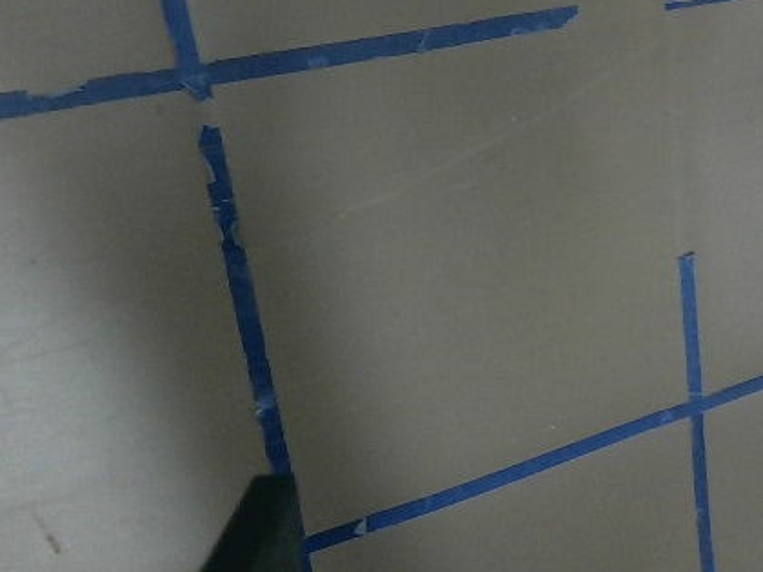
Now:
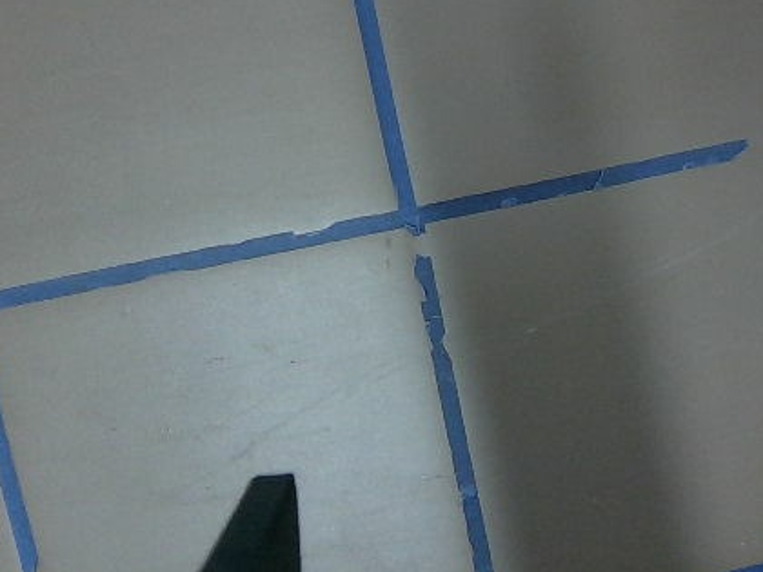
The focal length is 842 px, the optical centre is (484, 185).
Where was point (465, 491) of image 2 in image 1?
[263, 402]
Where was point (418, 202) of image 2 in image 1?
[203, 58]
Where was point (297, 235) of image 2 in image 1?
[33, 95]
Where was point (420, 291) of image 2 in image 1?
[206, 170]
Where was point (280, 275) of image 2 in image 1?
[13, 149]
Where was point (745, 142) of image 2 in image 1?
[575, 9]
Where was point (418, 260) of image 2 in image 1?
[204, 131]
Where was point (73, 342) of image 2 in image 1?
out of view
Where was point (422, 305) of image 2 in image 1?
[209, 187]
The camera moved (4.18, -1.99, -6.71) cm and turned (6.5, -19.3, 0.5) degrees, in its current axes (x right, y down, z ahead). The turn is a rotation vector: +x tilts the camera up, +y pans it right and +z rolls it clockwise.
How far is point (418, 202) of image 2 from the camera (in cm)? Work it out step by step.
Same point in image 1: (203, 58)
Lens distortion: small
Without the rotation = (203, 58) rotated by (-6.5, 19.3, -0.5) degrees = (497, 160)
Disparity in x = 497 - 418 = 79 px
Pixels from centre = 497 - 484 = 13 px
Depth = (focal length * move right - pixels from centre * move ahead) / disparity = (842 * 4.18 - 13 * (-6.71)) / 79 = (3519.56 - (-87.23)) / 79 = 3606.79 / 79 = 45.7 cm
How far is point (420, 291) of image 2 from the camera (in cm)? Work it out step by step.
Same point in image 1: (206, 170)
Lens distortion: small
Without the rotation = (206, 170) rotated by (-6.5, 19.3, -0.5) degrees = (499, 266)
Disparity in x = 499 - 420 = 79 px
Pixels from centre = 499 - 484 = 15 px
Depth = (focal length * move right - pixels from centre * move ahead) / disparity = (842 * 4.18 - 15 * (-6.71)) / 79 = (3519.56 - (-100.65)) / 79 = 3620.21 / 79 = 45.8 cm
